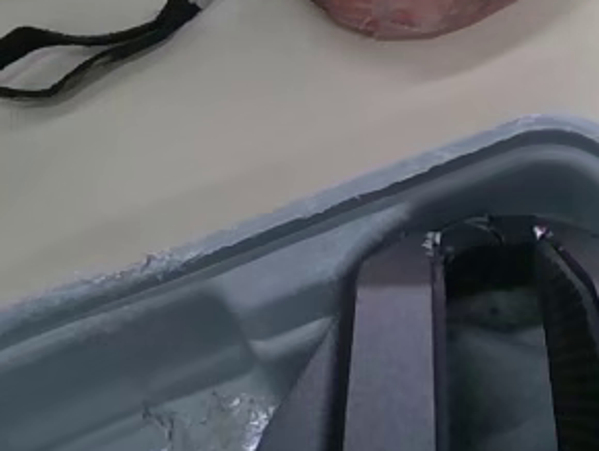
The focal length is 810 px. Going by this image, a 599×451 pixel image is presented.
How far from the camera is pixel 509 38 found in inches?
5.63

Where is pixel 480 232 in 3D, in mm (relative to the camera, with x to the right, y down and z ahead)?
(24, 1, 104)

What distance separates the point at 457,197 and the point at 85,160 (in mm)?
74

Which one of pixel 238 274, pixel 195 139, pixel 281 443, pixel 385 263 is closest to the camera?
pixel 281 443

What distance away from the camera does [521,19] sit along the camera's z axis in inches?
5.69

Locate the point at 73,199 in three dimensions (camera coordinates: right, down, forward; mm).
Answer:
(-39, -5, 148)

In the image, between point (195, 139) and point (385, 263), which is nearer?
point (385, 263)

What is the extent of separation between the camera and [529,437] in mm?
94

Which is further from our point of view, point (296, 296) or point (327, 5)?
point (327, 5)

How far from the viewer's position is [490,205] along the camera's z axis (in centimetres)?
11.0

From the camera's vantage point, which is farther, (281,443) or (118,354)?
(118,354)

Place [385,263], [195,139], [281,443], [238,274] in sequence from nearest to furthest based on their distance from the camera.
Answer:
[281,443] < [385,263] < [238,274] < [195,139]

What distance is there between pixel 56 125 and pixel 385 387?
0.11 m

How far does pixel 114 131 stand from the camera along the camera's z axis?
15.4 centimetres

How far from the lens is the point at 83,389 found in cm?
12.0

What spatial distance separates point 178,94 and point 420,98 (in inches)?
1.80

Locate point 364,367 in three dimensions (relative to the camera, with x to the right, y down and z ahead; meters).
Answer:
(0.006, 0.012, 0.071)

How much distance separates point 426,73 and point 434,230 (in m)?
0.04

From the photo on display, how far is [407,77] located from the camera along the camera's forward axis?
0.14 m

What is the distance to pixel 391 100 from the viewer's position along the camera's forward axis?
0.14 metres

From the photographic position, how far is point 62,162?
153mm

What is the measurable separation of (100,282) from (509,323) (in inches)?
2.13

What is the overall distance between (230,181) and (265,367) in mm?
41
